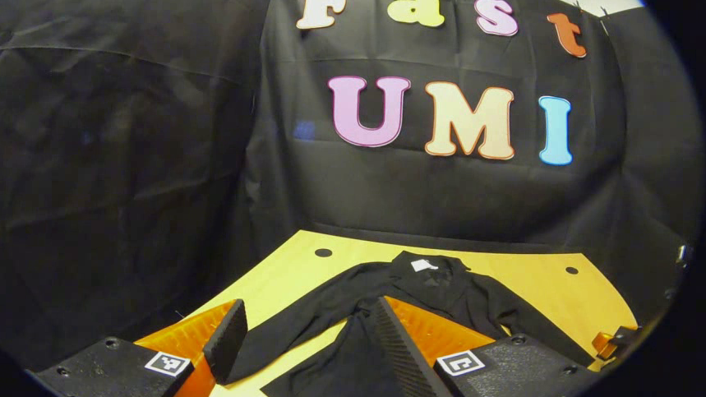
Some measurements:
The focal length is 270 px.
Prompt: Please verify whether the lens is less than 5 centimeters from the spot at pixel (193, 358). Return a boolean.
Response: False

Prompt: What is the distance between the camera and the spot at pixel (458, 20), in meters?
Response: Depth: 0.722 meters.

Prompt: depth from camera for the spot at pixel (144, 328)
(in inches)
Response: About 17.7 inches from the camera.

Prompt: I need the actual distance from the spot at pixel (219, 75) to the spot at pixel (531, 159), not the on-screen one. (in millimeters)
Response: I'd say 1157 millimeters.

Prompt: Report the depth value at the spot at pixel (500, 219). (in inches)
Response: It's about 34.4 inches away.

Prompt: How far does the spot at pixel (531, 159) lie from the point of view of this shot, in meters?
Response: The camera is 0.798 meters from the spot at pixel (531, 159).

